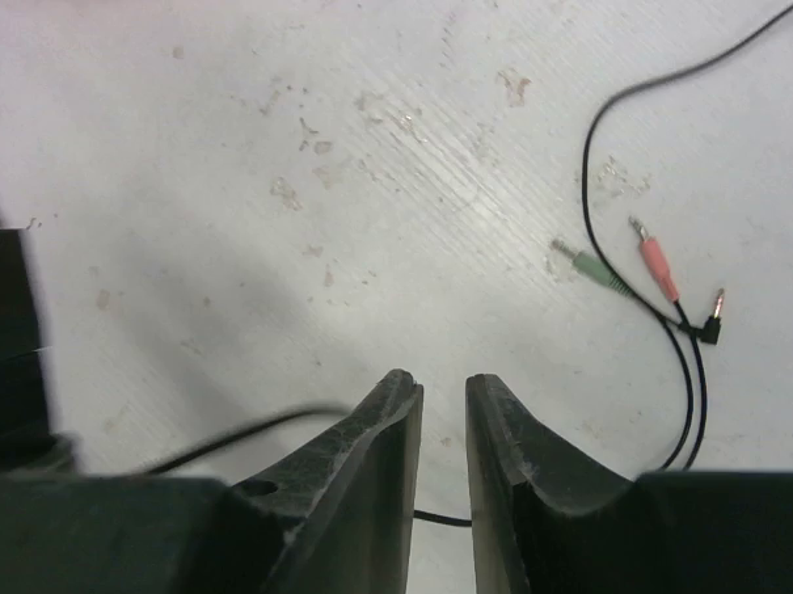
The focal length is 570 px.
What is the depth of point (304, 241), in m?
0.307
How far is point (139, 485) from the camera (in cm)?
3.4
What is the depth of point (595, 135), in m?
0.288
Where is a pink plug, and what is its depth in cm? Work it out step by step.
Pixel: (650, 248)
Opposite edges: (635, 218), (675, 302)
Size in pixels = sqrt((675 - 635)^2 + (302 - 218)^2) = 93 px
Real size ≈ 4.7 cm
Distance = focal length * real size / size in pixels = 570 * 4.7 / 93 = 28.8 cm
